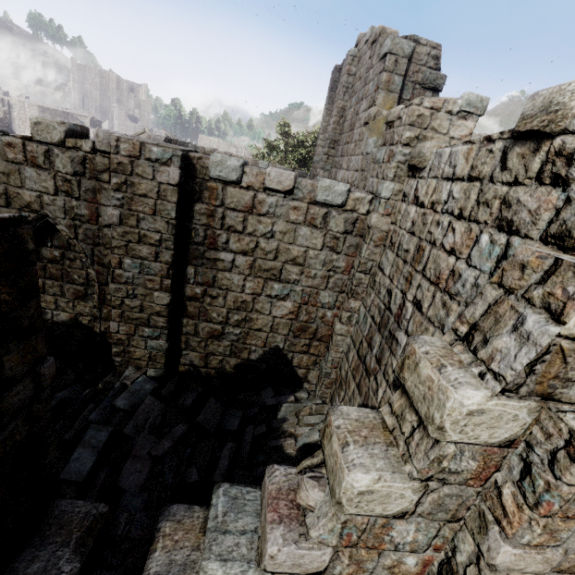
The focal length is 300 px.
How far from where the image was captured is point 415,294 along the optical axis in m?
4.70

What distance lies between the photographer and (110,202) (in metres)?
6.20

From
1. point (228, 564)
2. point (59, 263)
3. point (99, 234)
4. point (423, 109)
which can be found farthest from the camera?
point (59, 263)

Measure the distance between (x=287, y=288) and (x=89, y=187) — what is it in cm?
472

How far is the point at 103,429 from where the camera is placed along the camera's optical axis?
556cm

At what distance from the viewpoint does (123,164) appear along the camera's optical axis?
18.4 ft

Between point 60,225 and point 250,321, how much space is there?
4.65 m

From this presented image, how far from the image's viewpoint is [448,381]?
2123 millimetres

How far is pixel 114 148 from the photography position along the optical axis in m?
5.49

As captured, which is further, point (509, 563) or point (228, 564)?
point (228, 564)

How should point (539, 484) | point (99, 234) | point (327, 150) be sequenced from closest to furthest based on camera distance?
1. point (539, 484)
2. point (99, 234)
3. point (327, 150)

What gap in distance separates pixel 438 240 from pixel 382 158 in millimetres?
2971

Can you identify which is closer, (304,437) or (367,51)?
(304,437)

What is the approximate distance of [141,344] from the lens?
716 centimetres

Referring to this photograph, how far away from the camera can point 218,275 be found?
6911 mm

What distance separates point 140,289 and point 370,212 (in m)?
5.37

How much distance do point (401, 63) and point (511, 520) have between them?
35.5ft

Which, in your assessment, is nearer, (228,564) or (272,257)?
(228,564)

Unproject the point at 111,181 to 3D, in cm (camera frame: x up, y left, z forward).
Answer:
(206, 342, 572)

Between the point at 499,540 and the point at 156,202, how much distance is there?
663 cm

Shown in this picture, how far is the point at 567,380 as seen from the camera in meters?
1.99

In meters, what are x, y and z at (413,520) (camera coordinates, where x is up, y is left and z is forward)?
(-2.00, -1.08, 2.55)

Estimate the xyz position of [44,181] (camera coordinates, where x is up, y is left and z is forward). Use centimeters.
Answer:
(216, 496, 600)
